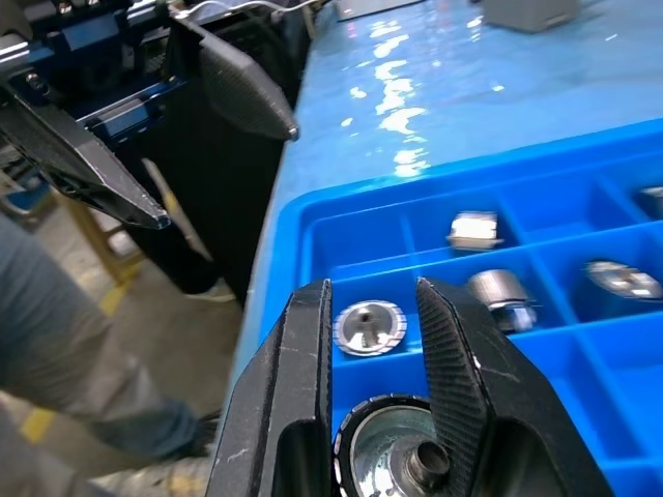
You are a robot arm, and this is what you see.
Query: Seen from the camera, which is farther off, the point at column 581, row 455 or the point at column 18, row 290? Answer in a sentence.
Result: The point at column 18, row 290 is more distant.
Query: Now find how far the point at column 600, row 226 is from the point at column 477, row 457. I need it in millimetres. Tell me briefly.
Result: Looks like 198 millimetres.
Query: Find the distance between the point at column 477, row 457 and the camera. I need it in millimetres. Tell me briefly.
Result: Estimated at 64 millimetres.
Query: What distance is the point at column 600, row 226 from the camera at? I need it in millimetres. Tell me briefly.
Result: Roughly 213 millimetres.
